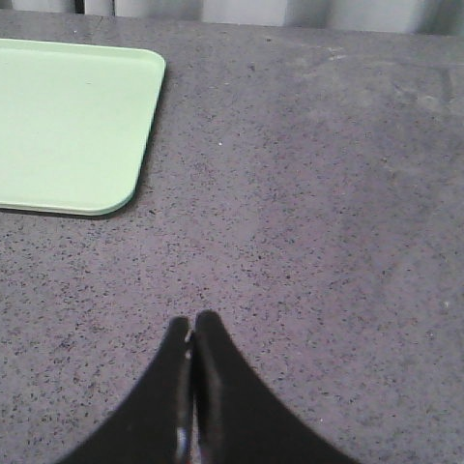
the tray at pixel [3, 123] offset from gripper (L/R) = left by 0.19 meters
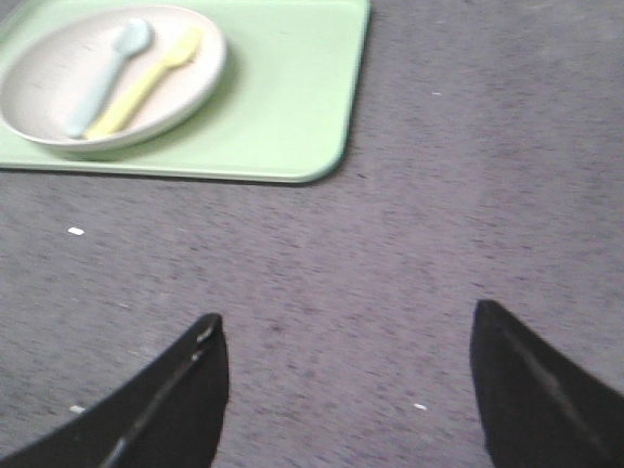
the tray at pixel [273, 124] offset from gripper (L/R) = left by 0.06 meters
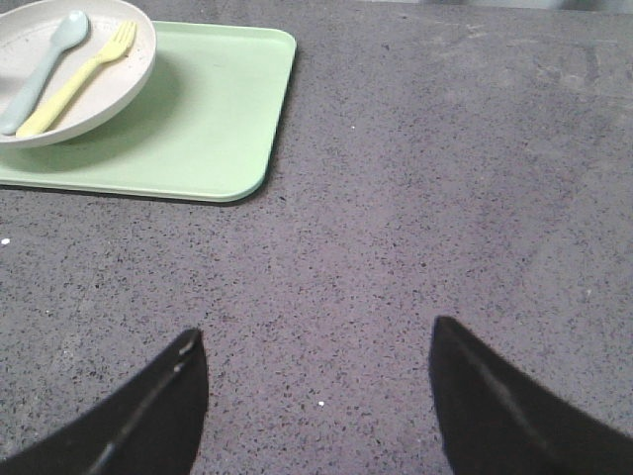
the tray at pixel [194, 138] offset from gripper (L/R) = left by 0.11 meters
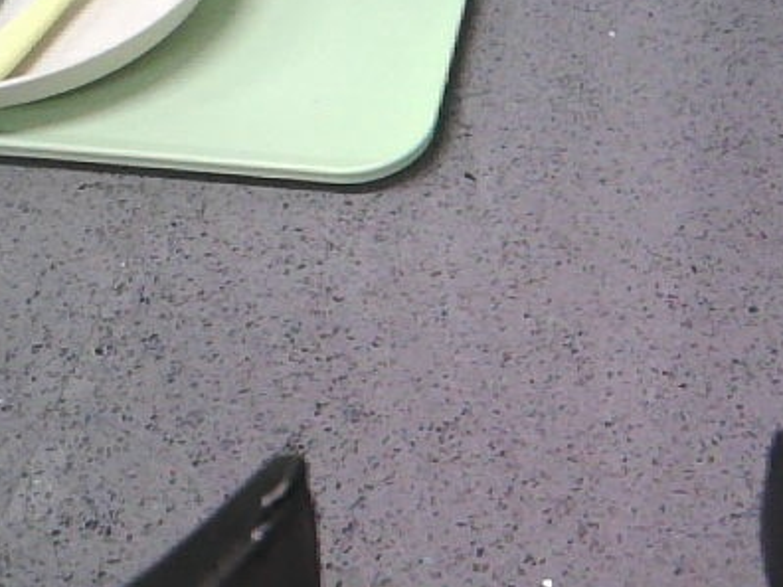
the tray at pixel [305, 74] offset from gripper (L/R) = left by 0.11 meters
